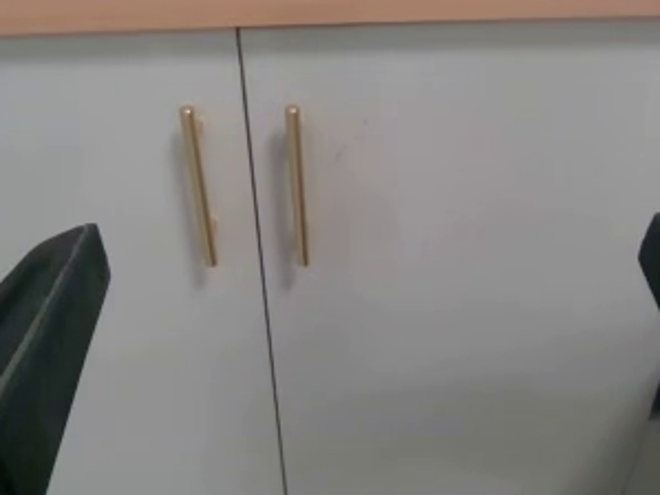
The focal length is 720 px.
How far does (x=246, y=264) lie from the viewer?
26.11 inches

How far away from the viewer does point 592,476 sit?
0.847 meters

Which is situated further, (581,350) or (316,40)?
(581,350)

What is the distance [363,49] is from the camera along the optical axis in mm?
547

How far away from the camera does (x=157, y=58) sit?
550 millimetres

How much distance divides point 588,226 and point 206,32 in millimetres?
363

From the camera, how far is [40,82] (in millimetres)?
561

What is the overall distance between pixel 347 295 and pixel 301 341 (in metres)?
0.076

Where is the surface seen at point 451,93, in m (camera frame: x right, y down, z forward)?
(0.095, -0.119, 0.568)

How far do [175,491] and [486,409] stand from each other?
1.256ft

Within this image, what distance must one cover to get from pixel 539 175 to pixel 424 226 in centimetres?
10.5

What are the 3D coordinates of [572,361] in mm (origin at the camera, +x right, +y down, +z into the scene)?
(250, 117, 737)

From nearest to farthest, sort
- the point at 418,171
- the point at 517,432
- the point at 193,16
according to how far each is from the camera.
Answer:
1. the point at 193,16
2. the point at 418,171
3. the point at 517,432

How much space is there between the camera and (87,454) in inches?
32.21

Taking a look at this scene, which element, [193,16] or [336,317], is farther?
[336,317]

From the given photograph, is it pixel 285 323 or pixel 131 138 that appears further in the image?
pixel 285 323

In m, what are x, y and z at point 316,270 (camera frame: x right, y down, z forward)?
(-0.011, 0.022, 0.669)

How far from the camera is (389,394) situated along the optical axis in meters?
0.764

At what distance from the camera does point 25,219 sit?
635mm

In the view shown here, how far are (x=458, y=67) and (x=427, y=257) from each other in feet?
0.589

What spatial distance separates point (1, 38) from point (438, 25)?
32.3cm

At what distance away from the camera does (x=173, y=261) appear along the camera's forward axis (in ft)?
2.174

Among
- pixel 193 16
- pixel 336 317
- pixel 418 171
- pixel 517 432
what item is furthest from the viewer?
pixel 517 432
